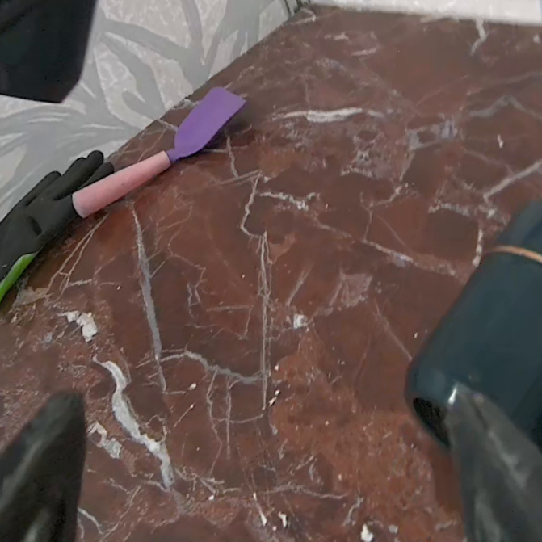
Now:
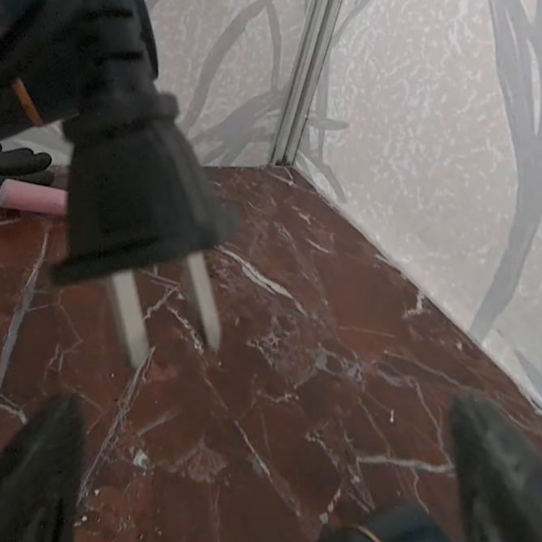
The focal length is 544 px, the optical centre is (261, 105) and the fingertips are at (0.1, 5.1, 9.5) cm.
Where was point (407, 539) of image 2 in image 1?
[538, 230]
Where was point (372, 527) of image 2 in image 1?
[509, 240]
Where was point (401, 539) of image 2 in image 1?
[533, 234]
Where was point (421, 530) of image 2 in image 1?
out of view
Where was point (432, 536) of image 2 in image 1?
out of view
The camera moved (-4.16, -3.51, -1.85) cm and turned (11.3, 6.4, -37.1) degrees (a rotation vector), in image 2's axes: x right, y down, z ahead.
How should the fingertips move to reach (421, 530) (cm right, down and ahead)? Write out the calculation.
In image 1: out of view, so can't triangulate
Depth by eye ≈ 28.2 cm
Right of the camera ≈ 8.3 cm
Down from the camera ≈ 20.5 cm
Offset = (right, down, depth) − fingertips = (8.3, 20.5, 28.2) − (0.1, 5.1, 9.5) = (8.2, 15.4, 18.7) cm
Would the fingertips close on that exact spot? no
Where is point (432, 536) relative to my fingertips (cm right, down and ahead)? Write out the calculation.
In image 1: out of view, so can't triangulate
Depth by eye ≈ 28.1 cm
Right of the camera ≈ 8.9 cm
Down from the camera ≈ 20.8 cm
Offset = (right, down, depth) − fingertips = (8.9, 20.8, 28.1) − (0.1, 5.1, 9.5) = (8.8, 15.7, 18.6) cm
Would the fingertips close on that exact spot? no
